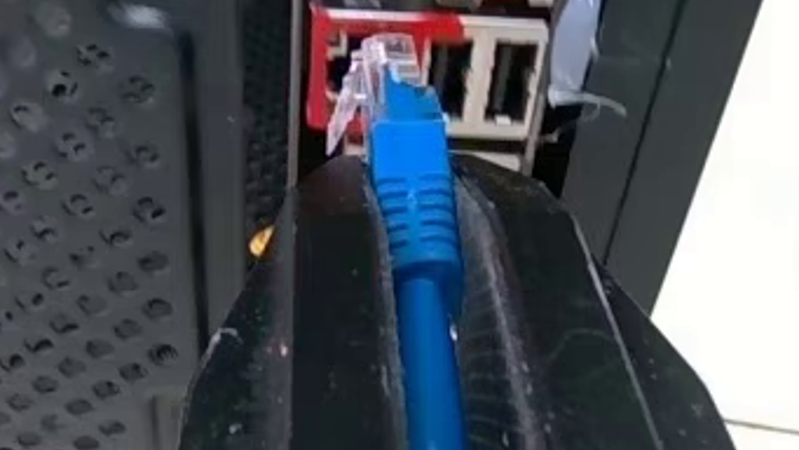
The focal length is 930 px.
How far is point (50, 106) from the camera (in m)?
0.130
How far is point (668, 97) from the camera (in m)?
0.130
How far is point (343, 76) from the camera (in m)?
0.124
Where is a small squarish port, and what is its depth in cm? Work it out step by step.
Position in the image: (504, 108)
Edge pixels: (506, 123), (519, 42)
Apparent size = √((519 - 506)² + (123 - 42)²) = 82 px
True size ≈ 1.2 cm
Depth = focal length × true size / apparent size = 930 × 1.2 / 82 = 13.6 cm
